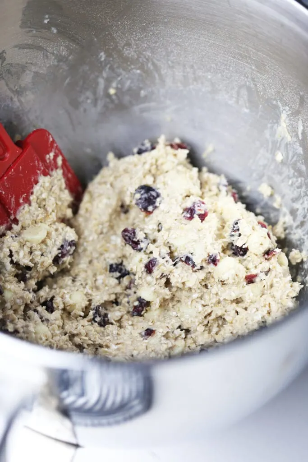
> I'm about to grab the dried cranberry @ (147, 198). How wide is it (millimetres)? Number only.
11
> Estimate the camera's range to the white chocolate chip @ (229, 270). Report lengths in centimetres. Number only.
27.5
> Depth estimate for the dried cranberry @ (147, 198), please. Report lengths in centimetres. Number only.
29.6
